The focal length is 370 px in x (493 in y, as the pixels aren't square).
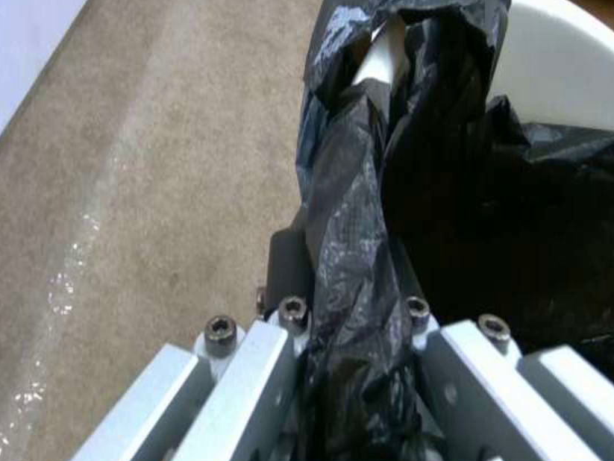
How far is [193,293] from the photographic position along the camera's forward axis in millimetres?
505

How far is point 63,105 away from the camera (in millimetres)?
590

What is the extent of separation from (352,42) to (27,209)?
1.819ft

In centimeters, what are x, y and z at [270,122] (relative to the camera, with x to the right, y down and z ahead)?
(-6.9, -15.3, 68.6)

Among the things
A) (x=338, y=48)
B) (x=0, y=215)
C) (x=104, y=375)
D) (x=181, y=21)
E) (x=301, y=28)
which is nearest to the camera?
(x=338, y=48)

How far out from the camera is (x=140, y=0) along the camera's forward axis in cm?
75.6

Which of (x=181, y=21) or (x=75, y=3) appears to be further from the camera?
(x=181, y=21)

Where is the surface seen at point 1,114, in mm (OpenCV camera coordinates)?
(-440, -125, 507)

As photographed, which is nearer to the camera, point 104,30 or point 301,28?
point 104,30

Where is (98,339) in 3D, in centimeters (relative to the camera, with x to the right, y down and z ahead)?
(-26.2, 10.2, 45.0)

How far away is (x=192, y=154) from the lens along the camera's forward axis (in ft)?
2.003

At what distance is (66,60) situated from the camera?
24.92 inches

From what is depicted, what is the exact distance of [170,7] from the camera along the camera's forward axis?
2.529ft

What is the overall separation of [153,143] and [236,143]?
0.140 metres

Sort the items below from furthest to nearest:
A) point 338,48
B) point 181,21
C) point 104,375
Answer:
point 181,21 > point 104,375 > point 338,48

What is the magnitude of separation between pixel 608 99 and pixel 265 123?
56.0 cm

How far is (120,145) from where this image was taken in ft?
1.918

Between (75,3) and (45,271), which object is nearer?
(45,271)

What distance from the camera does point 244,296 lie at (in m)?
0.522

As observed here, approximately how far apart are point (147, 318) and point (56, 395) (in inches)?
4.58

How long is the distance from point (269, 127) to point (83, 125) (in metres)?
0.313

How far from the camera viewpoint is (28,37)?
54.0 centimetres

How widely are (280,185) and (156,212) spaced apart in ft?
0.669
